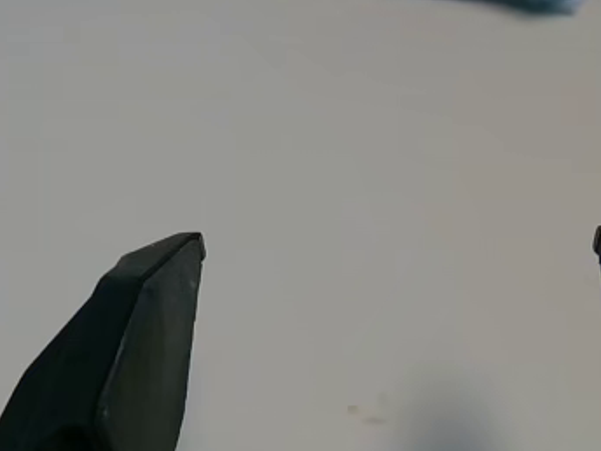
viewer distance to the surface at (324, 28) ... 31.0 cm
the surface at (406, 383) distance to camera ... 17.3 cm
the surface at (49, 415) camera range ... 7.6 cm
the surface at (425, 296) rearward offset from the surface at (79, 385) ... 11.5 cm
